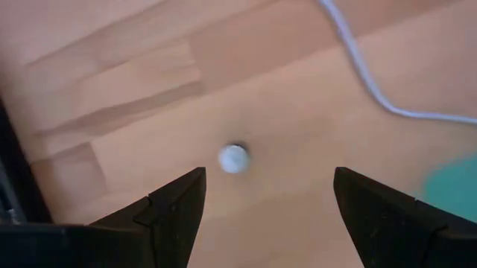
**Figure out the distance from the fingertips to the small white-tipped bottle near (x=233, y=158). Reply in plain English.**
Roughly 5.9 centimeters.

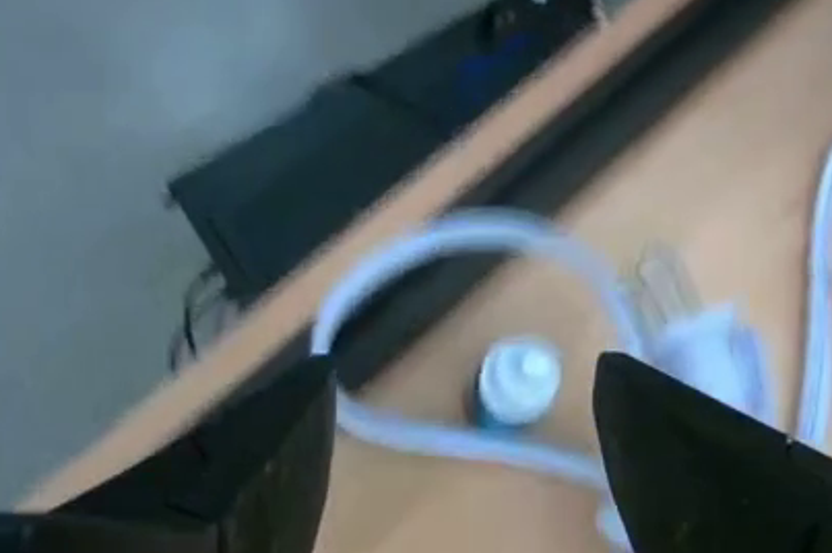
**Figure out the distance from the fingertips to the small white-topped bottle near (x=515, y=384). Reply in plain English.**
Roughly 4.6 centimeters.

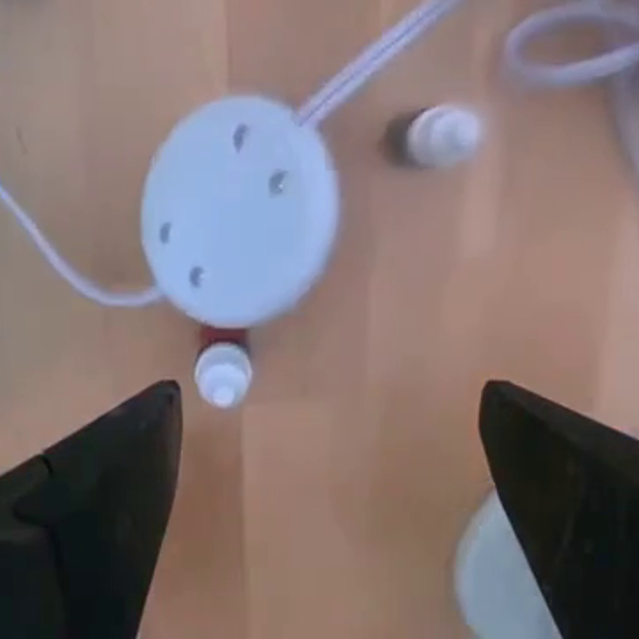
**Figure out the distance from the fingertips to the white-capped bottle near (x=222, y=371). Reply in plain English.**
Roughly 7.3 centimeters.

